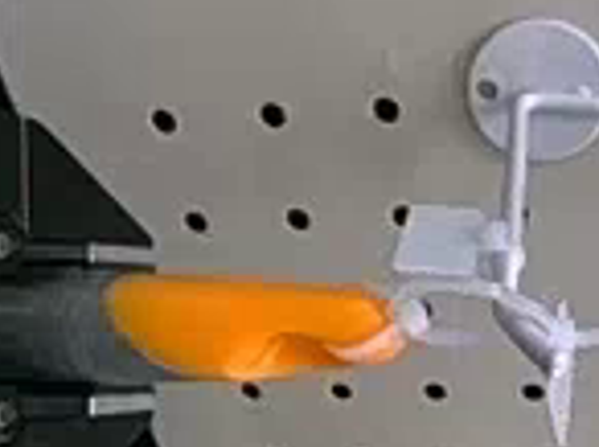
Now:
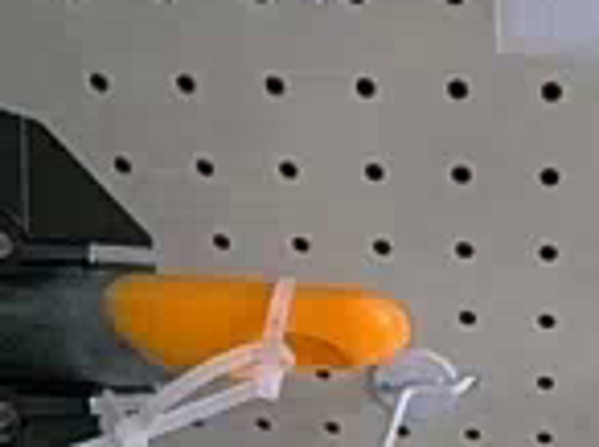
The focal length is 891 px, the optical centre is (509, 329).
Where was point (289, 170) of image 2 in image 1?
[435, 389]
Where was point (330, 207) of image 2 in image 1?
[482, 426]
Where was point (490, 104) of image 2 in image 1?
out of view
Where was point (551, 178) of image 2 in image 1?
out of view
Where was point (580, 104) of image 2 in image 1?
out of view
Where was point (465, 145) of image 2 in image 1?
out of view
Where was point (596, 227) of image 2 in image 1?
out of view
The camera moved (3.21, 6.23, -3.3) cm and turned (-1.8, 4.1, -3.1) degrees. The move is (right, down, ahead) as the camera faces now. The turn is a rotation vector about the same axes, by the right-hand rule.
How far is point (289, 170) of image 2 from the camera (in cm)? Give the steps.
In image 1: (435, 389)
Lens distortion: small
With the camera's turn undone = (435, 389) rotated by (1.8, -4.1, 3.1) degrees = (368, 355)
Shift in y = 355 - 170 = 185 px
Pixels from centre = 355 - 329 = 26 px
Depth = (focal length * move down - pixels from centre * move ahead) / shift = (891 * 6.23 - 26 * (-3.3)) / 185 = (5550.93 - (-85.8)) / 185 = 5636.73 / 185 = 30.5 cm
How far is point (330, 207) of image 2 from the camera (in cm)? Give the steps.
In image 1: (482, 426)
Lens distortion: small
With the camera's turn undone = (482, 426) rotated by (1.8, -4.1, 3.1) degrees = (414, 395)
Shift in y = 395 - 207 = 188 px
Pixels from centre = 395 - 329 = 66 px
Depth = (focal length * move down - pixels from centre * move ahead) / shift = (891 * 6.23 - 66 * (-3.3)) / 188 = (5550.93 - (-217.8)) / 188 = 5768.73 / 188 = 30.7 cm
